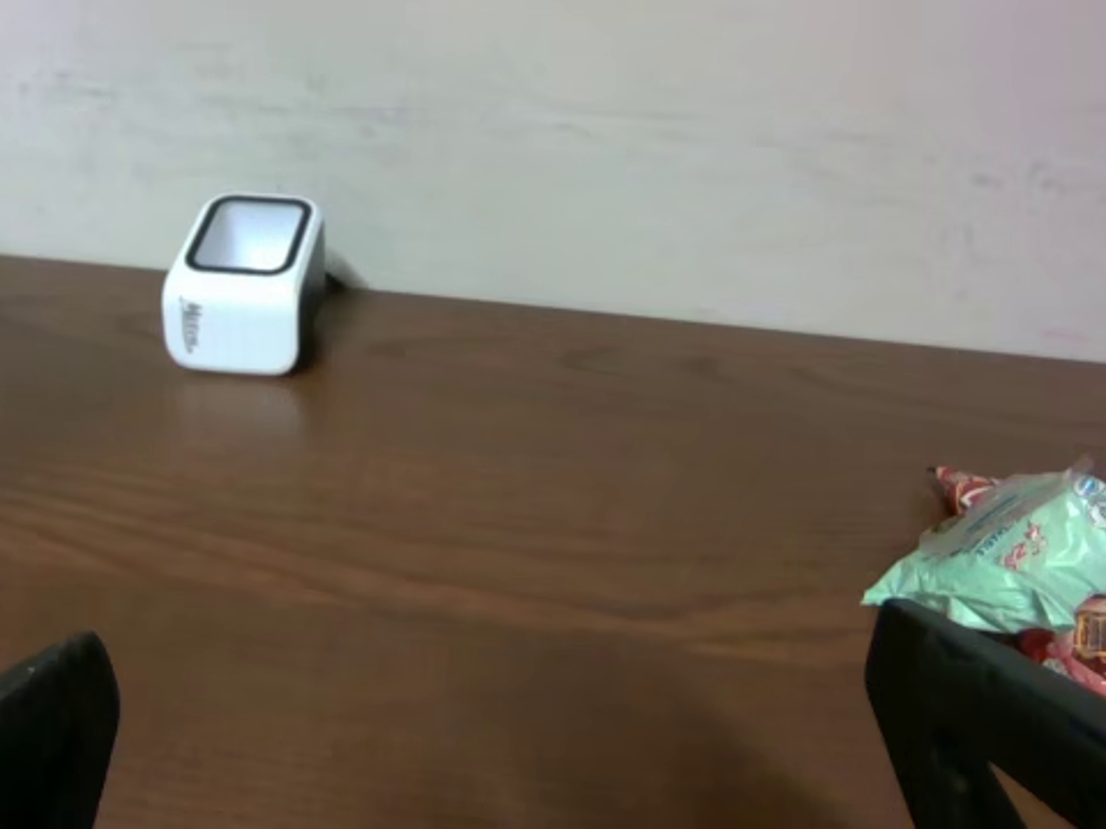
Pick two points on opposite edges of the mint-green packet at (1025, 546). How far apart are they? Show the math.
Physical size ≈ 6.7 cm
Edge pixels: (991, 491), (1072, 622)
Apparent size = sqrt((1072 - 991)^2 + (622 - 491)^2) = 154 px
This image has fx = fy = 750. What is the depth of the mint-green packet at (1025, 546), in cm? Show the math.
Distance from the camera = focal length * physical size / apparent size = 750 * 6.7 / 154 = 32.6 cm
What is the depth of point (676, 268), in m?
0.572
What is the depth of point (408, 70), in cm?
53.1
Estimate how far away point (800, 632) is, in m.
0.322
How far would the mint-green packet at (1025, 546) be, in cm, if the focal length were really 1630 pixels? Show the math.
Distance from the camera = focal length * physical size / apparent size = 1630 * 6.7 / 154 = 70.9 cm
